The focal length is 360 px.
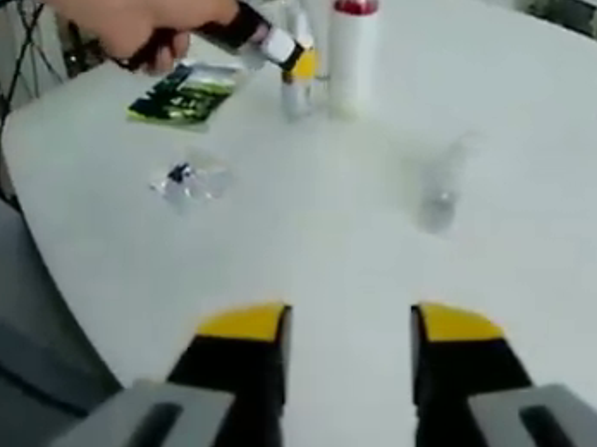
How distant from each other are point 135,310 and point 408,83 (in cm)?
41.2

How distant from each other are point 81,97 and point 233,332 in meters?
0.482

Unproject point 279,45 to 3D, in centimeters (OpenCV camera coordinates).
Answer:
(-1.7, -13.7, 25.6)

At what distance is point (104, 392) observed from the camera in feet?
0.626

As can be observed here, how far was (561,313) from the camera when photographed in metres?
0.212

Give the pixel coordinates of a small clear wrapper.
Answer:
(188, 183)

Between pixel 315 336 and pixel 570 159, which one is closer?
pixel 315 336

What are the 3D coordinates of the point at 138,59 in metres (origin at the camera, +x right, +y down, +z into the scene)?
(-0.117, -0.108, 0.217)

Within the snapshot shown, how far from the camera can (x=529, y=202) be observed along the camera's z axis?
288mm

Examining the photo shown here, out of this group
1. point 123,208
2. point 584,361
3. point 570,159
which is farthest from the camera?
point 570,159

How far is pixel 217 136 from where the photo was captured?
0.359 m

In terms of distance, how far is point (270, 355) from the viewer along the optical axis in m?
0.089

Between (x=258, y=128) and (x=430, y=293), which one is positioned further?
(x=258, y=128)

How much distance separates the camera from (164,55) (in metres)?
0.227

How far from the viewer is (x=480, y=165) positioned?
0.323 meters

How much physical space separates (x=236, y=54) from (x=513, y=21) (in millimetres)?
801

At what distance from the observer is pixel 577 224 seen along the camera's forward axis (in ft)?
0.866
